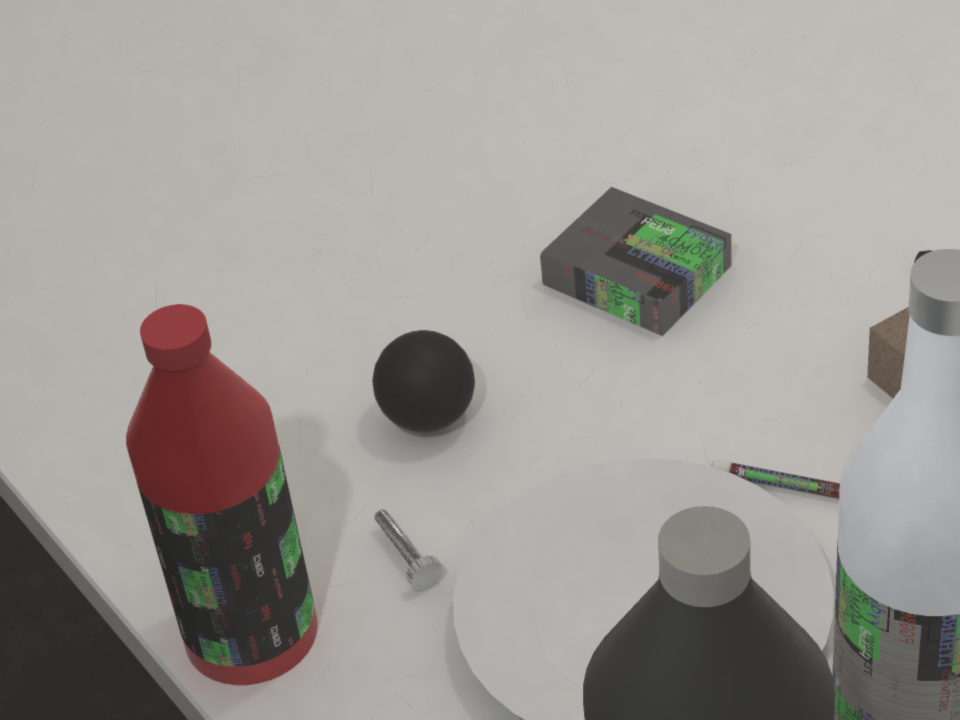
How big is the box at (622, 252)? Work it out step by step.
Actual span: about 9.2 cm
Edges: (566, 228), (707, 289)
Span in the image = sqrt((707 - 566)^2 + (289 - 228)^2) = 154 px
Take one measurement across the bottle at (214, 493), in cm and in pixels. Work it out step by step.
Actual span: about 6.7 cm
Edges: (146, 513), (285, 474)
Span in the image = sqrt((285 - 146)^2 + (513 - 474)^2) = 144 px
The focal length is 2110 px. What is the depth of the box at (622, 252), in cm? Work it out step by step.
Depth = focal length * actual span / span in the image = 2110 * 9.2 / 154 = 126.1 cm
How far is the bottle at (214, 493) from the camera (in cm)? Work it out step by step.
Depth = focal length * actual span / span in the image = 2110 * 6.7 / 144 = 98.2 cm
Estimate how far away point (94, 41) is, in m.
1.493
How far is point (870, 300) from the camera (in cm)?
122.3
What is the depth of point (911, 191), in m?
1.291
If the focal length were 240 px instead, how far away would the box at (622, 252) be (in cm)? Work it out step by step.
Depth = focal length * actual span / span in the image = 240 * 9.2 / 154 = 14.3 cm
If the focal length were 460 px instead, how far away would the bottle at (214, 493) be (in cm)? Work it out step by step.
Depth = focal length * actual span / span in the image = 460 * 6.7 / 144 = 21.4 cm
